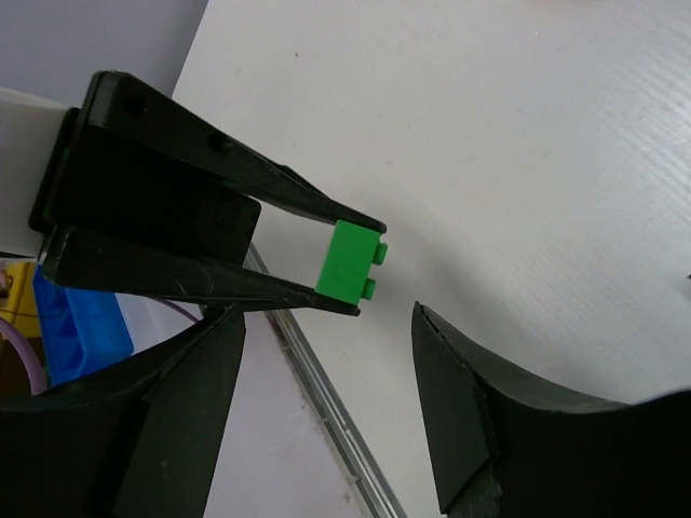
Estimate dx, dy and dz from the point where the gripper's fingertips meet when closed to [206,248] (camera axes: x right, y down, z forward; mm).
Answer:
(-64, -25, 63)

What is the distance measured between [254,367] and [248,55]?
406mm

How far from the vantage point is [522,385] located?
78mm

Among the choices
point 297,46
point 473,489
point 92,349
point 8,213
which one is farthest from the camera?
point 92,349

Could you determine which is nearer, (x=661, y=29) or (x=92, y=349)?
(x=661, y=29)

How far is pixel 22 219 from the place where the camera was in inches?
6.08

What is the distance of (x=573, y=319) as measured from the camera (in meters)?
0.286

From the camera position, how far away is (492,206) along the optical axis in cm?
32.6

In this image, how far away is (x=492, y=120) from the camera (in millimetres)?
326

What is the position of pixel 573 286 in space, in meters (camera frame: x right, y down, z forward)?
(0.155, 0.014, 0.286)

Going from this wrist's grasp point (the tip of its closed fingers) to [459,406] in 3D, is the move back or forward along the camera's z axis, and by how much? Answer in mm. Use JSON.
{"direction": "back", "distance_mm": 61}

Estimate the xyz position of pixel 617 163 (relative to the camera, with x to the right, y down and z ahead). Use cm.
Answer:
(17.4, -6.6, 26.9)

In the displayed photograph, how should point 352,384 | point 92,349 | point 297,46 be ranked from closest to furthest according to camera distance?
1. point 352,384
2. point 297,46
3. point 92,349

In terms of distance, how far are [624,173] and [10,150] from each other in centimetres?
32.0

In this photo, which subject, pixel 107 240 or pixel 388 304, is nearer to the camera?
pixel 107 240

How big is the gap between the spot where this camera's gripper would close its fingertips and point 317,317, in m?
0.313

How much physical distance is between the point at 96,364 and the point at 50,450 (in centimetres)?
72.8

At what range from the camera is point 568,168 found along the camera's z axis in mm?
289

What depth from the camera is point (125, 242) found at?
0.160 metres

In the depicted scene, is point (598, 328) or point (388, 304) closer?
point (598, 328)

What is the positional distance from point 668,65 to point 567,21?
7.4cm

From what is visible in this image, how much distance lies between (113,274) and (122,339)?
0.654 m

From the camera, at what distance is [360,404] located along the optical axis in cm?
41.6

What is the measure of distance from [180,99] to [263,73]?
9.11 inches

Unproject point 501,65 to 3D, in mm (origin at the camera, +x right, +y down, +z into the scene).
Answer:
(119, -154, 322)

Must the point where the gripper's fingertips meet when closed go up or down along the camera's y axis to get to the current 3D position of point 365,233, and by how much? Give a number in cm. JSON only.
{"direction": "up", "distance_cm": 3.0}

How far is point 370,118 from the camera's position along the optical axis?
1.348 feet
